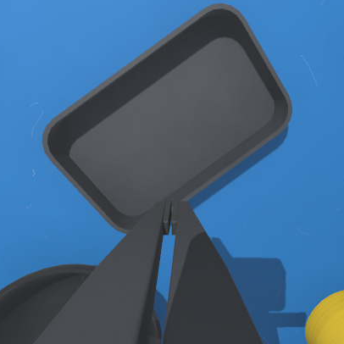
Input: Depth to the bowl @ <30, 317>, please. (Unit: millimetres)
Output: 282 mm from the camera.
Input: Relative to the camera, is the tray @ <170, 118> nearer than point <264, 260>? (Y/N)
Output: Y
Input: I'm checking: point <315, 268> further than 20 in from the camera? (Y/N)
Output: N
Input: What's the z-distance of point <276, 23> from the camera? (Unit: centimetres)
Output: Roughly 23.9 cm from the viewpoint.
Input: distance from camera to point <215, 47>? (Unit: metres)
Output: Point <215, 47> sits about 0.238 m away.
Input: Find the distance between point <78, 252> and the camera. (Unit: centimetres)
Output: Roughly 27.7 cm from the viewpoint.
